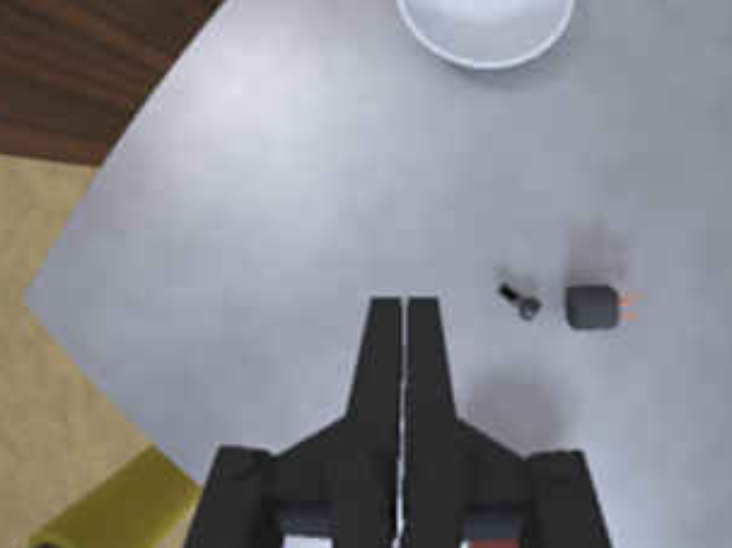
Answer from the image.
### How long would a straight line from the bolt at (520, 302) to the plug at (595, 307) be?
1.9 in

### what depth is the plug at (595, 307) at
11.7 in

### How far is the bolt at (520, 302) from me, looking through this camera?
12.9 in

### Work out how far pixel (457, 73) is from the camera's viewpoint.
12.9 in

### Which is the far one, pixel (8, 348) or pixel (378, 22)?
pixel (8, 348)

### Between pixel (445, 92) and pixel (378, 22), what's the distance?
2.6 in

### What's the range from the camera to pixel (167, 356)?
15.0 in

